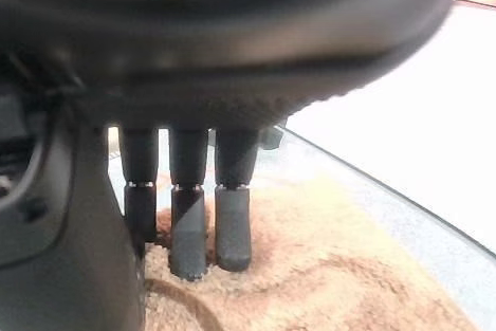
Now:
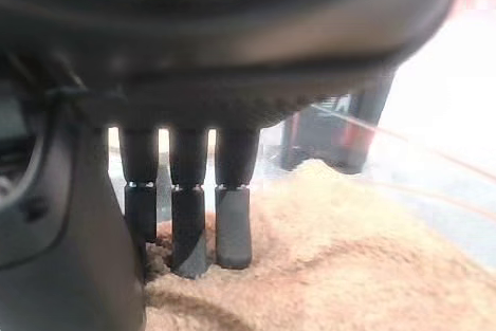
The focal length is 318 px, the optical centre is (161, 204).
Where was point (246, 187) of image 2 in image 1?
on the gripper
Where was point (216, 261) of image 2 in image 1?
moved
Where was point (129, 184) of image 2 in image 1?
on the gripper
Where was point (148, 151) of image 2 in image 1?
on the gripper
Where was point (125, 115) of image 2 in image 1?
on the gripper
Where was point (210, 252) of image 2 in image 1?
moved
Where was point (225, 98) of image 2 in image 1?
on the gripper
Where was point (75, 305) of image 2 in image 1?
on the gripper
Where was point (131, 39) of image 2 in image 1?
on the gripper
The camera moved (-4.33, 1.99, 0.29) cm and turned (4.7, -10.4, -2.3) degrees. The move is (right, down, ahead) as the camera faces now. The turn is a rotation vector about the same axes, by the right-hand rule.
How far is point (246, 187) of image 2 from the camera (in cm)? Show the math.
In image 1: it moves with the camera, so can't triangulate
Estimated depth ≈ 12.7 cm
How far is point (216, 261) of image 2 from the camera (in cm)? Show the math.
In image 1: it moved, so can't triangulate
Estimated depth ≈ 12.3 cm
